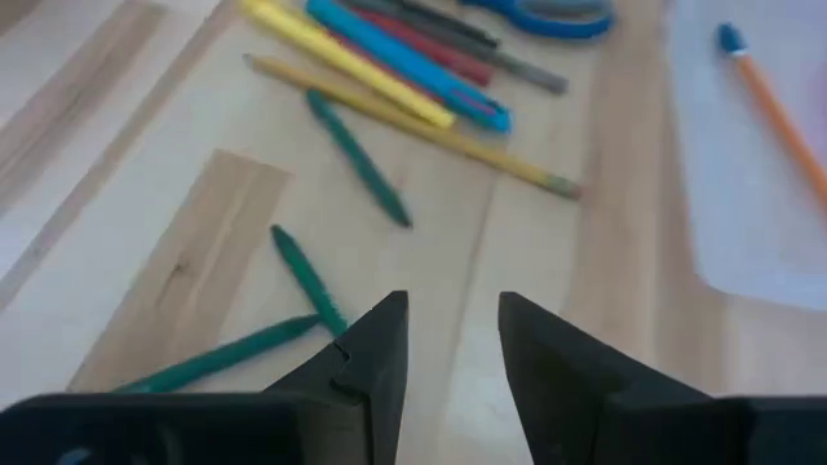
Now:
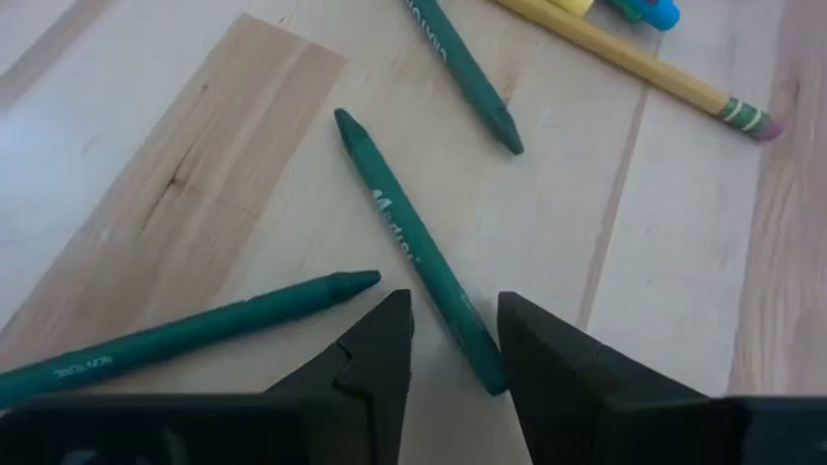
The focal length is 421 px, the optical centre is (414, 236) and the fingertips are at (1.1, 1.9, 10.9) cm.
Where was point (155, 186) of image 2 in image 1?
[167, 272]
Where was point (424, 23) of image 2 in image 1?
[340, 146]
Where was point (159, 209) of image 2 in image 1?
[171, 286]
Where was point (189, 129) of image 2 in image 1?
[186, 233]
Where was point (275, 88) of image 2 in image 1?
[242, 199]
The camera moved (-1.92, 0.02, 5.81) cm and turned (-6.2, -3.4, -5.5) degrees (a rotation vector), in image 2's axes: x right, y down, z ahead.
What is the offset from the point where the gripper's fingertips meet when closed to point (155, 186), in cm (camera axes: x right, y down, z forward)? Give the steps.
Same point in image 1: (167, 272)
Lens distortion: small
With the camera's turn undone = (167, 272) rotated by (6.2, 3.4, 5.5) degrees = (199, 204)
Shift in x = 199 - 155 = 44 px
Pixels from centre = 199 - 414 = -215 px
Depth = (focal length * move right - pixels from centre * move ahead) / shift = (421 * (-1.92) - (-215) * 5.81) / 44 = (-808.32 - (-1249.15)) / 44 = 440.83 / 44 = 10.0 cm
Right of the camera = (x - centre x) * depth / focal length = (155 - 414) * 10.0 / 421 = -6.2 cm
Down from the camera = (y - centre y) * depth / focal length = (186 - 236) * 10.0 / 421 = -1.2 cm
Offset = (right, down, depth) - fingertips = (-6.2, -1.2, 10.0) - (1.1, 1.9, 10.9) = (-7.3, -3.1, -0.9) cm
If I closed now, would that point be between the fingertips? no
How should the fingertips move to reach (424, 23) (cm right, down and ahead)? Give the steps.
Same point in image 1: (340, 146)
Lens distortion: small
With the camera's turn undone = (340, 146) rotated by (6.2, 3.4, 5.5) degrees = (375, 92)
Shift in y = 92 - 23 = 69 px
Pixels from centre = 92 - 236 = -144 px
Depth = (focal length * move down - pixels from centre * move ahead) / shift = (421 * 0.02 - (-144) * 5.81) / 69 = (8.42 - (-836.64)) / 69 = 845.06 / 69 = 12.2 cm
Right of the camera = (x - centre x) * depth / focal length = (424 - 414) * 12.2 / 421 = 0.3 cm
Down from the camera = (y - centre y) * depth / focal length = (23 - 236) * 12.2 / 421 = -6.2 cm
Offset = (right, down, depth) - fingertips = (0.3, -6.2, 12.2) - (1.1, 1.9, 10.9) = (-0.8, -8.1, 1.3) cm
If I closed now, would that point be between the fingertips? no
